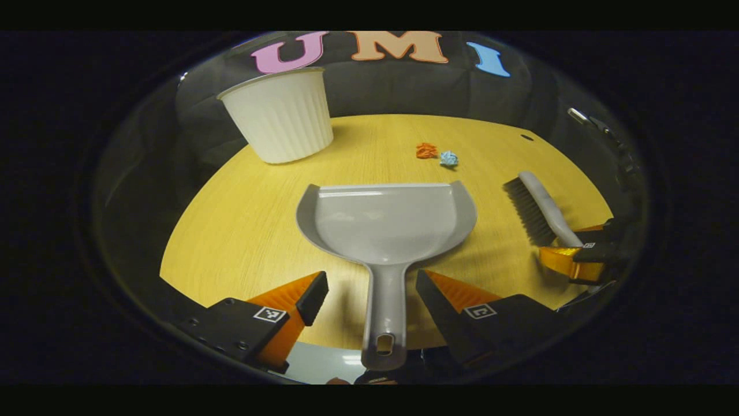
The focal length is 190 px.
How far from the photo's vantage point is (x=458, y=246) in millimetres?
181

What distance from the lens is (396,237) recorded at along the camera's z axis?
0.648ft

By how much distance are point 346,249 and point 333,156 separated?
21.5 cm

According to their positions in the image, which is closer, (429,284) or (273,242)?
(429,284)

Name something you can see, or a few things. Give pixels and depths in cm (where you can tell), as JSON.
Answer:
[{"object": "white ribbed bin", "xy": [277, 115], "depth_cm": 23.6}, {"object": "grey dustpan", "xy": [387, 222], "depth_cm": 20.9}, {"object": "wooden desk", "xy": [242, 219], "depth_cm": 23.6}, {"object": "broom", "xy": [540, 205]}]

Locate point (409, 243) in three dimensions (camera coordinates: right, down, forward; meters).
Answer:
(0.043, 0.041, 0.191)

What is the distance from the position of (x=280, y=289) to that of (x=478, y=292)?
5.05 inches

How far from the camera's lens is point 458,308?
76 mm

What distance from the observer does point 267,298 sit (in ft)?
0.286

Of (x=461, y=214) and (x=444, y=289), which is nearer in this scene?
(x=444, y=289)

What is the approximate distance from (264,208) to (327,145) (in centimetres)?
19.9

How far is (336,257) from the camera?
18.8 centimetres

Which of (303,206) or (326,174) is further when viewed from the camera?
(326,174)

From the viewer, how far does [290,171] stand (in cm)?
30.6

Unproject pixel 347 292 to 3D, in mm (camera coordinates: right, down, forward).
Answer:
(-21, 91, 160)

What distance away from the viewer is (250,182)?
0.991 ft

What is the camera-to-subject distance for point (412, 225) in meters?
0.205

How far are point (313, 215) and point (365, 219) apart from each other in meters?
0.064
